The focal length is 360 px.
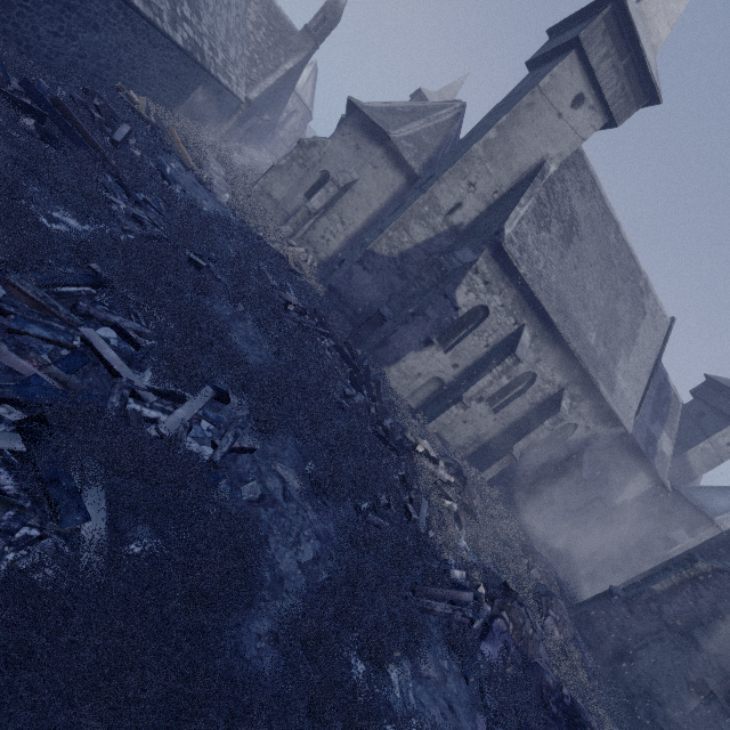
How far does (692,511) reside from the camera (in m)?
20.5

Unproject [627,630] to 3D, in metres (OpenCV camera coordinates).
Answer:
(9.05, 9.13, 12.57)

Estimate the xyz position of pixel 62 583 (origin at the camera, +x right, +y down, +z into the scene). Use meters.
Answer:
(-2.40, 1.73, 2.89)

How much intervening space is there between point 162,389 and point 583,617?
15.8 metres

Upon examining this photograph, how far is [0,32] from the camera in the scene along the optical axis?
26.5ft

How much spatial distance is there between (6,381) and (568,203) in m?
19.3

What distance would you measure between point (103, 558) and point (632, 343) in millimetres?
23007

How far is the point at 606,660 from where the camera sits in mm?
12711

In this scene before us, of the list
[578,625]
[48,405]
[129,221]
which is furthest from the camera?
[578,625]

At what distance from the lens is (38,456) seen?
3363 millimetres

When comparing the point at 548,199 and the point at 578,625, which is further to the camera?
the point at 548,199

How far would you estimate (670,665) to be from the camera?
11.7 m

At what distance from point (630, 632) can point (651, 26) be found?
74.0ft

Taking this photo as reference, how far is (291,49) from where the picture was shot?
27.2m

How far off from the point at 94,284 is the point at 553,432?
2033 centimetres

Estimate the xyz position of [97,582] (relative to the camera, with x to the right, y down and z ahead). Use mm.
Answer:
(-2280, 1852, 3111)

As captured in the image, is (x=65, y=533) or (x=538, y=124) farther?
(x=538, y=124)

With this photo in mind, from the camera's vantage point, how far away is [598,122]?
14.9m

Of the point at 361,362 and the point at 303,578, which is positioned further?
the point at 361,362

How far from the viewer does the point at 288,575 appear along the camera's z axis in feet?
16.5

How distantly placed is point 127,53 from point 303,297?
9486 millimetres

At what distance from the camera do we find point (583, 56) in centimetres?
1374

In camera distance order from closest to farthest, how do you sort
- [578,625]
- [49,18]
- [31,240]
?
[31,240]
[49,18]
[578,625]
